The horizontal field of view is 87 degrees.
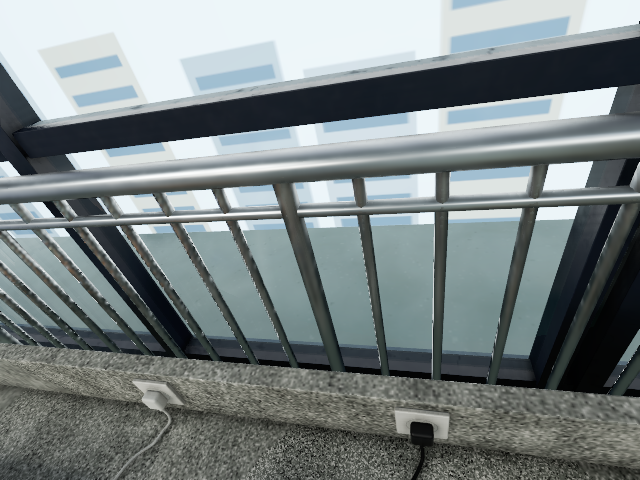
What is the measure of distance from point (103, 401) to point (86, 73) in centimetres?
573.4

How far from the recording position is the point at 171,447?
27.30 inches

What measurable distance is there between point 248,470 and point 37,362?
0.531 m

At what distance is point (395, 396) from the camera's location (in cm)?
54.2

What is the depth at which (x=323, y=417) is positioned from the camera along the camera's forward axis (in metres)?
0.633

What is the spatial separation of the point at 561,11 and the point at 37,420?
493.3 centimetres

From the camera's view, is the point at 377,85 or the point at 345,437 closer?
the point at 377,85

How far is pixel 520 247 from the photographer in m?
0.499

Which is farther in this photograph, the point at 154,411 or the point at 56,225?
the point at 154,411

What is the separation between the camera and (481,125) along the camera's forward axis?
4.301 metres

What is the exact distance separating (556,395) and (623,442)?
0.348 ft

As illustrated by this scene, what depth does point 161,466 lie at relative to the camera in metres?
0.668

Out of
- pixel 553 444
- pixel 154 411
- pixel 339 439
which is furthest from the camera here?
pixel 154 411

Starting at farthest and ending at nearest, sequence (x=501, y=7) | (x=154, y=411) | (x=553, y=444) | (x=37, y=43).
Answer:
(x=37, y=43) → (x=501, y=7) → (x=154, y=411) → (x=553, y=444)

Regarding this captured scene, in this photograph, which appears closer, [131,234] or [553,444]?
[553,444]

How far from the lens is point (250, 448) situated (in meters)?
0.662

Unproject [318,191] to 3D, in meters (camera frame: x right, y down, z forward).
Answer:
(-0.024, -0.777, 5.430)

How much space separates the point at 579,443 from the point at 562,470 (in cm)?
7.2

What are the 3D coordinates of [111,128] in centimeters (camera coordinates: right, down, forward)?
(-41.4, -22.1, 67.2)

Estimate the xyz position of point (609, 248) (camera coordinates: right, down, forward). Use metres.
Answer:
(0.404, 0.012, 0.473)

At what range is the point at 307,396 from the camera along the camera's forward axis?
1.934 ft

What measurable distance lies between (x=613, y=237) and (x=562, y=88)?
8.62 inches

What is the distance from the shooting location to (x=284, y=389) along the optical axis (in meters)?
0.591
